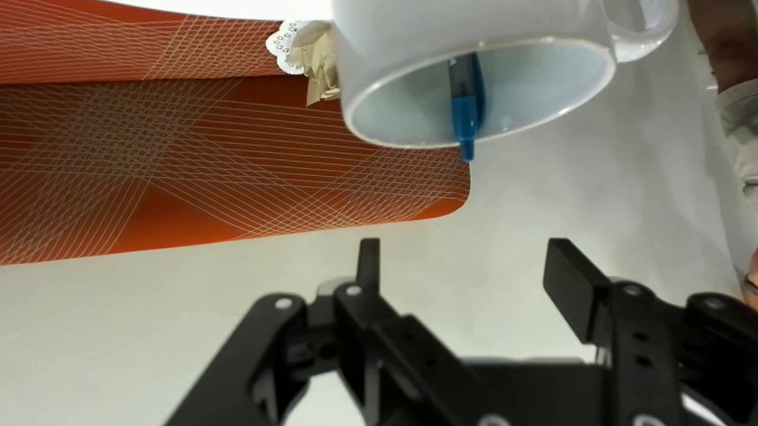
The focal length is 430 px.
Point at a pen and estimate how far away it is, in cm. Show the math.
Position in the image: (466, 111)
Edges: (451, 108), (484, 106)
Size in pixels = √((484 − 451)² + (108 − 106)²) = 33 px
Real size ≈ 1.4 cm
Distance from the camera = focal length × real size ÷ size in pixels = 430 × 1.4 ÷ 33 = 18.2 cm
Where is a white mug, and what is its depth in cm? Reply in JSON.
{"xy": [450, 29], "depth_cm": 11.4}
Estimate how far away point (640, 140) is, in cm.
129.9
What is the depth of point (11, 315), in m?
1.006
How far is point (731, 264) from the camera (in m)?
1.268
